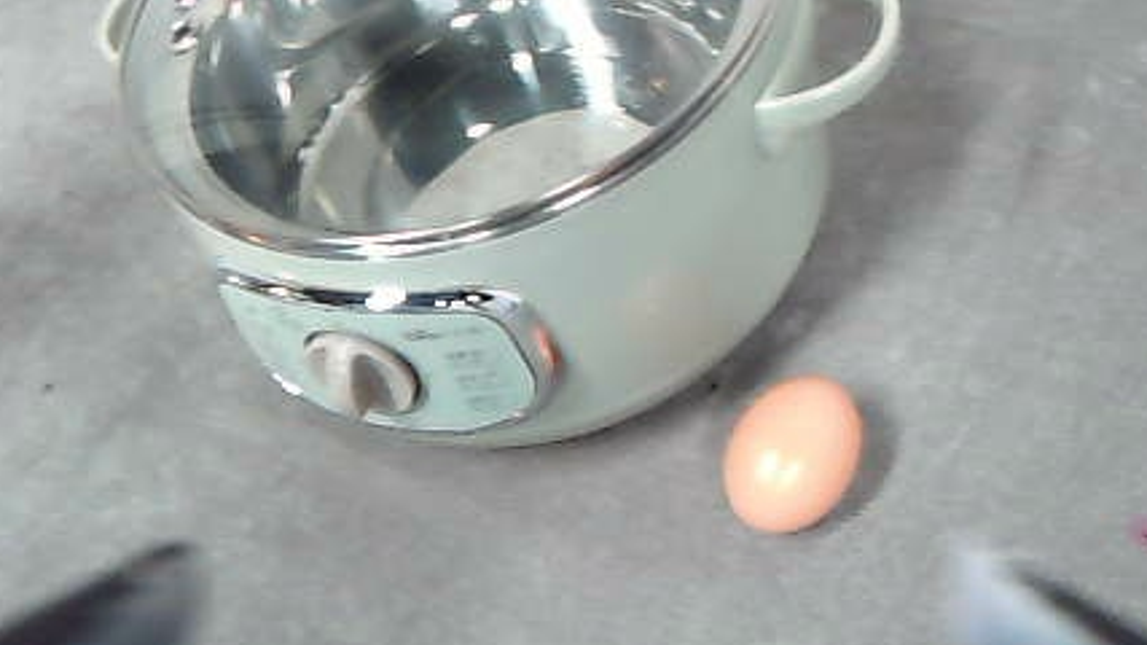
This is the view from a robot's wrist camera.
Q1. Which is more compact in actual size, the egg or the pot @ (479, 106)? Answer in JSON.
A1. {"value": "egg"}

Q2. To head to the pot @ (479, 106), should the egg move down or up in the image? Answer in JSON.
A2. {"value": "up"}

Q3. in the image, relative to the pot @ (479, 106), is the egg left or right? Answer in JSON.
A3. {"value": "right"}

